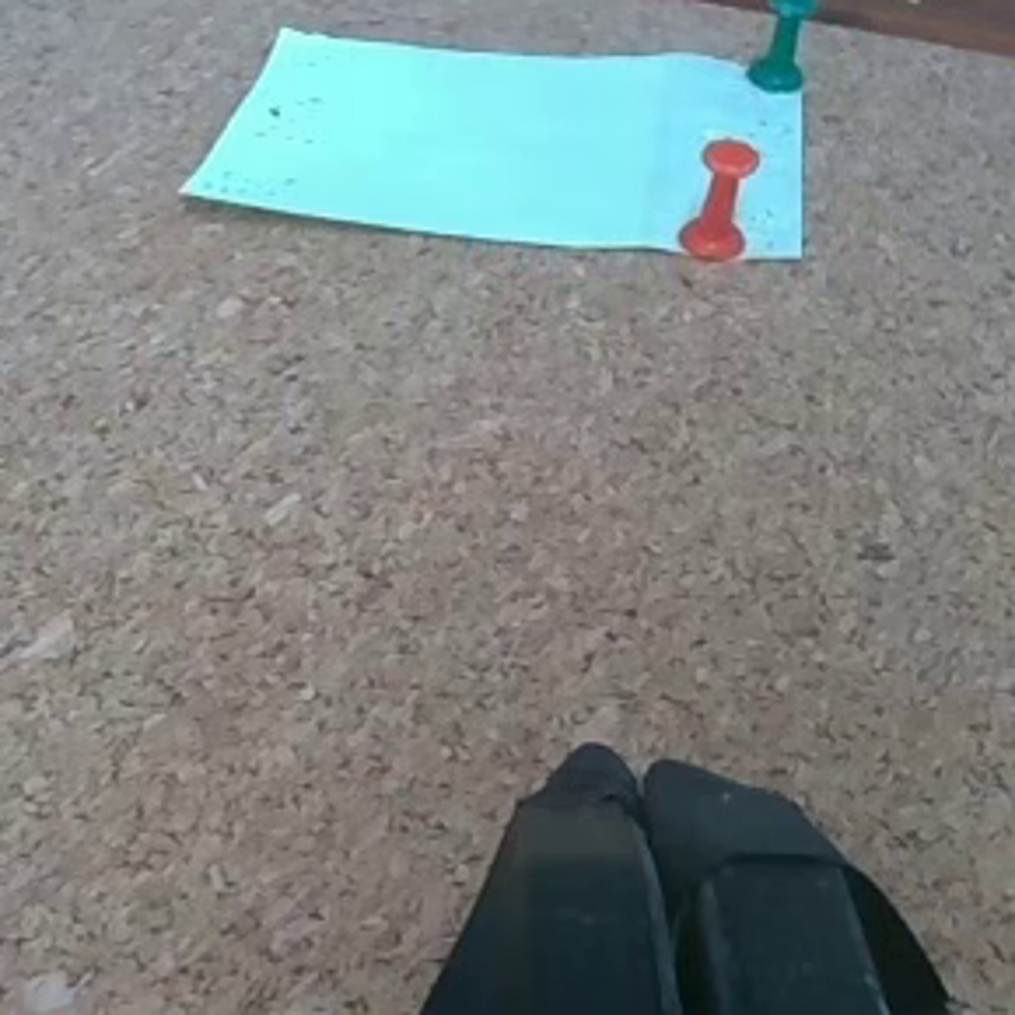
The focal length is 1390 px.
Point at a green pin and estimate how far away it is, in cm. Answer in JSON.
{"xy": [785, 36], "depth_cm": 19.0}
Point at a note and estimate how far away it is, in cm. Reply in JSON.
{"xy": [495, 145], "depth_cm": 18.1}
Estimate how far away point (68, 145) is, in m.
0.18
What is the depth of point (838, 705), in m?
0.12
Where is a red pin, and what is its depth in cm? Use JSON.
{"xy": [715, 201], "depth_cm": 16.1}
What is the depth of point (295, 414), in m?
0.14
